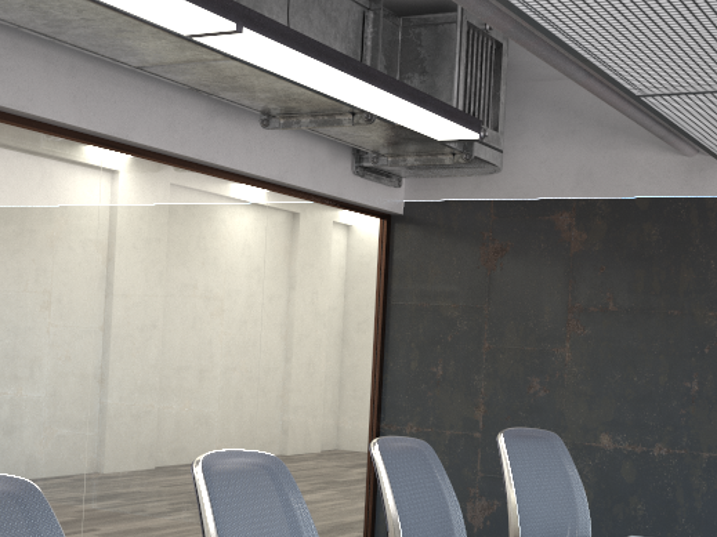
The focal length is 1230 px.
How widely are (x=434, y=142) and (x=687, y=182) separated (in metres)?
1.86

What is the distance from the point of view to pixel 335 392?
8.35 m

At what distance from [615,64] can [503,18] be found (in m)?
1.50

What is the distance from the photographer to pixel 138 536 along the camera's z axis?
650cm

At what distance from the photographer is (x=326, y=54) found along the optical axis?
449cm

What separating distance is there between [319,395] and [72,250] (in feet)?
8.53

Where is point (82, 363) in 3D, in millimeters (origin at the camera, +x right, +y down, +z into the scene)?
(-1384, 478, 6108)

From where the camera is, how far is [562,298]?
8313mm

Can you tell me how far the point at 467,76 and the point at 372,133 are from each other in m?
0.64

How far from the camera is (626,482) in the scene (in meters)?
8.00

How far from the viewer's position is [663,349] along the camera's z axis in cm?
796

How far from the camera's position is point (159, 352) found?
6.65 m

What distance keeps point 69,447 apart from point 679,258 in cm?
412

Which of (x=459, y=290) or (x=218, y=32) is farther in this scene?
(x=459, y=290)

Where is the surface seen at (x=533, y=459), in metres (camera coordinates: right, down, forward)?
(0.69, 0.75, 4.78)

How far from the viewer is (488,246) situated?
8.61 m

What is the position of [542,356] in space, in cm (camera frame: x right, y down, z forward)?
(125, 60, 835)

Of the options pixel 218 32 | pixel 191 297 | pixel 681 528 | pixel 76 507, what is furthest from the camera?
pixel 681 528

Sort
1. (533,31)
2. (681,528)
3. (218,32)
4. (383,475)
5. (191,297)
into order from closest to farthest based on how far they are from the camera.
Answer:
(383,475) → (218,32) → (533,31) → (191,297) → (681,528)

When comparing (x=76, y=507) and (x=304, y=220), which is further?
(x=304, y=220)

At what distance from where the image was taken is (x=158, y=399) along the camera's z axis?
6.65 meters

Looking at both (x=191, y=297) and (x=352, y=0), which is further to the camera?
(x=191, y=297)

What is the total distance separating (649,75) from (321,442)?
4.94 metres
